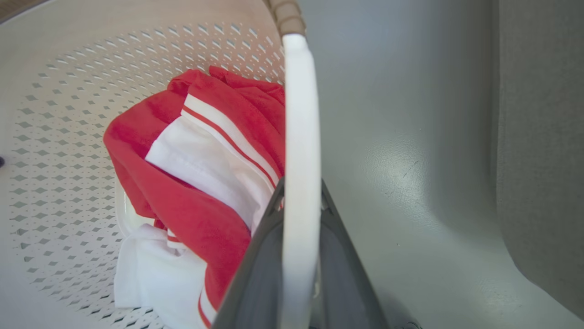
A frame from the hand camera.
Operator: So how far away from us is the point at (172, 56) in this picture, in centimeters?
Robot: Roughly 20.2 cm from the viewpoint.
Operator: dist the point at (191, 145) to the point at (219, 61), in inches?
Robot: approx 3.5 in
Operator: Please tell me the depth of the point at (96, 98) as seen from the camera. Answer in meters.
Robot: Somewhere near 0.227 m.
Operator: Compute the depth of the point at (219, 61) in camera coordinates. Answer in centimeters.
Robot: About 19.8 cm.
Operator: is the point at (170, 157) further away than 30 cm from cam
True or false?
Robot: False
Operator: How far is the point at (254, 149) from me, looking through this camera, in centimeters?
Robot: 16.4 cm.
